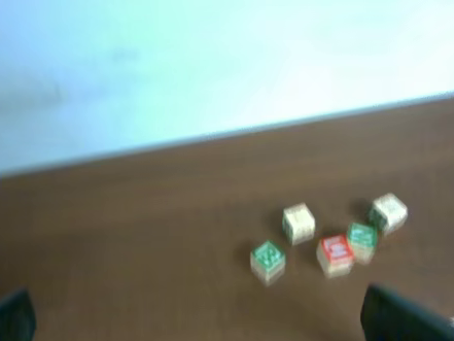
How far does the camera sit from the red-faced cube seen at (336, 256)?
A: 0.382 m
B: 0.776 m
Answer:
A
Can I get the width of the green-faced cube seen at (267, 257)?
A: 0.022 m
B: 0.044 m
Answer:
B
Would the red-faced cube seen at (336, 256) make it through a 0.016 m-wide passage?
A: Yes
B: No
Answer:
B
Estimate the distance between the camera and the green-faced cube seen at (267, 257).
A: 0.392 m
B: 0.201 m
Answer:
A
